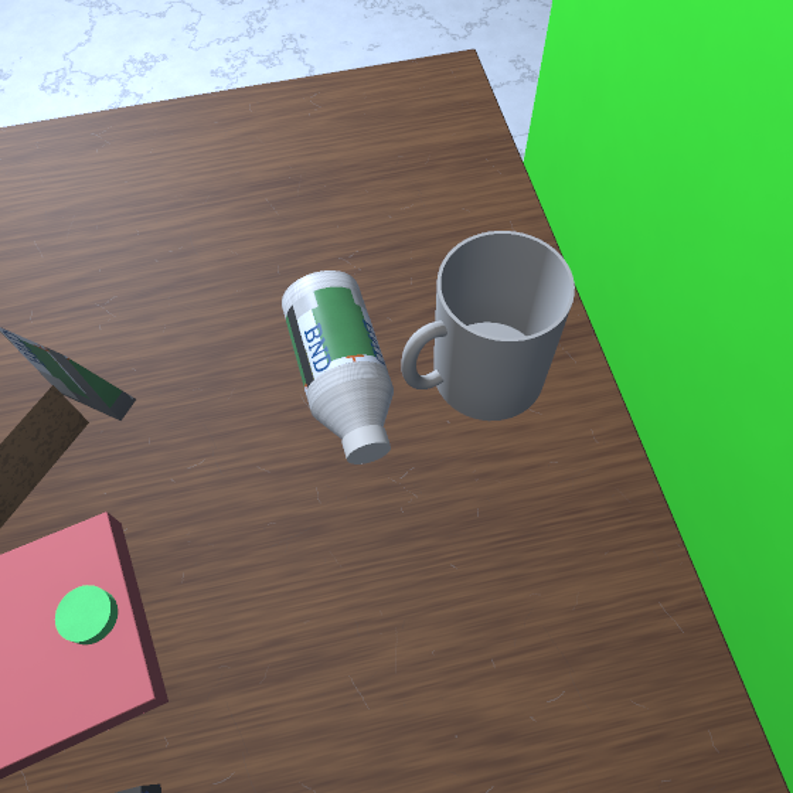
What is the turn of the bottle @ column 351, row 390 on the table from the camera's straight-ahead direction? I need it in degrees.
14°
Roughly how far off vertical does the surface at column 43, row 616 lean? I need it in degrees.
90°
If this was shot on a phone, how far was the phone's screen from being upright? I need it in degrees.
62°
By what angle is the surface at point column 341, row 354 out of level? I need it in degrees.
1°
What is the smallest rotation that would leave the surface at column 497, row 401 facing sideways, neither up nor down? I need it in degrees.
0°
